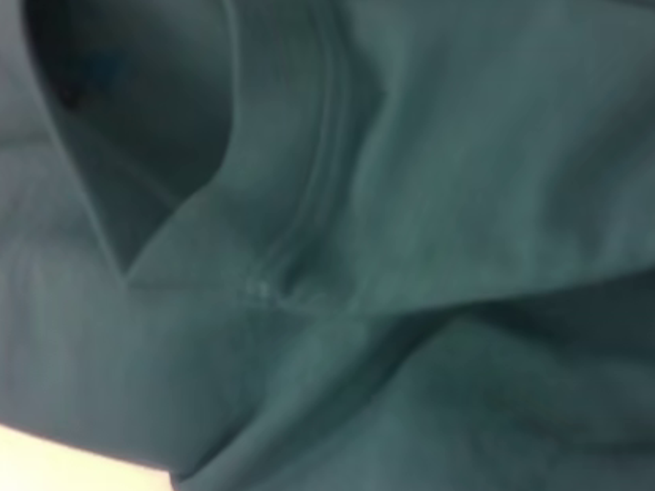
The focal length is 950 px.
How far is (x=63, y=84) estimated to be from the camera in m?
0.305

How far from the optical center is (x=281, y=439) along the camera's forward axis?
24.8 centimetres

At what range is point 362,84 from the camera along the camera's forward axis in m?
0.242

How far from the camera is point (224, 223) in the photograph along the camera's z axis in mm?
249

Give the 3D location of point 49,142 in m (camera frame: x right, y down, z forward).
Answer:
(-0.086, -0.032, 0.304)

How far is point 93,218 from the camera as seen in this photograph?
283 mm

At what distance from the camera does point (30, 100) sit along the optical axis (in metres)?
0.313

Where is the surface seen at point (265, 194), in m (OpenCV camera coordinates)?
(-0.016, -0.013, 0.246)

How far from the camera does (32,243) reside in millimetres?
292

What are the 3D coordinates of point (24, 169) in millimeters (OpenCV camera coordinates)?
(-94, -23, 305)

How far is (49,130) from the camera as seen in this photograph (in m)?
0.302

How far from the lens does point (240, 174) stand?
0.811 feet
